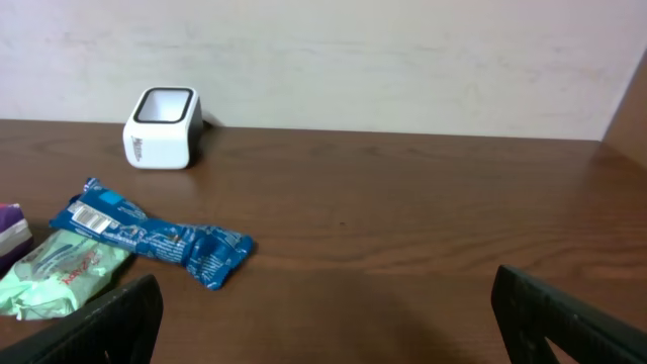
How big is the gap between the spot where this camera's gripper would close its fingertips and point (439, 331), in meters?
0.203

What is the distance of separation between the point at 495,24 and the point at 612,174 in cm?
27.6

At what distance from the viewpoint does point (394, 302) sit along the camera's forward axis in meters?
0.277

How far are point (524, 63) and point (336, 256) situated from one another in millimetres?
436

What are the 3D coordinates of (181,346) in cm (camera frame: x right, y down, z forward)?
(-10.4, 12.3, 24.2)

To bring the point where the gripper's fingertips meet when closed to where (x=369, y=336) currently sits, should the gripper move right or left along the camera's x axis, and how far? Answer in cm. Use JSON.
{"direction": "right", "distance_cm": 3.8}

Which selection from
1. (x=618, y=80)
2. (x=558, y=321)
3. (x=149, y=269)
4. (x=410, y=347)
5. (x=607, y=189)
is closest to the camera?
(x=558, y=321)

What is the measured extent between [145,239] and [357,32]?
39.7 cm

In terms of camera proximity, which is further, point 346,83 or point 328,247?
point 346,83

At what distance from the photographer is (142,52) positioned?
20.09 inches

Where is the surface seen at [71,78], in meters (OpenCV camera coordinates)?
(-0.411, -0.169, 0.535)

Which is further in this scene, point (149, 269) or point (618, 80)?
point (618, 80)

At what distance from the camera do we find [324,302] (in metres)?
0.277

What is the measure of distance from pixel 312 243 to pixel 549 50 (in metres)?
0.470

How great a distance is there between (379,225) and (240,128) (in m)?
0.327

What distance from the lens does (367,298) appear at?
0.281m

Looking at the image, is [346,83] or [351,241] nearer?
[351,241]

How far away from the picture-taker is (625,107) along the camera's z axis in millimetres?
524

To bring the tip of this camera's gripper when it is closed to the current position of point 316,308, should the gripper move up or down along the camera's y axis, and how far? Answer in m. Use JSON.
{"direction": "down", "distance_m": 0.072}

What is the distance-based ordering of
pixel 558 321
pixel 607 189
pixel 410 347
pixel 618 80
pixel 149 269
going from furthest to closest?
pixel 618 80
pixel 607 189
pixel 149 269
pixel 410 347
pixel 558 321

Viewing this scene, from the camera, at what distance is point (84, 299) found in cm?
24.6

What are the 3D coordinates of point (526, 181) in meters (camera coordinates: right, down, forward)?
(0.283, 0.001, 0.448)

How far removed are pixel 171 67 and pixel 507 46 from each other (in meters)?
0.524

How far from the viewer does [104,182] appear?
426 millimetres

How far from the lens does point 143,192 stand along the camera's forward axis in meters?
0.409

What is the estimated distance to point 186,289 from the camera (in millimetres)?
286

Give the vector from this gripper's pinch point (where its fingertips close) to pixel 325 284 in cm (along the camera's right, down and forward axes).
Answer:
(0.4, 5.8, 19.8)
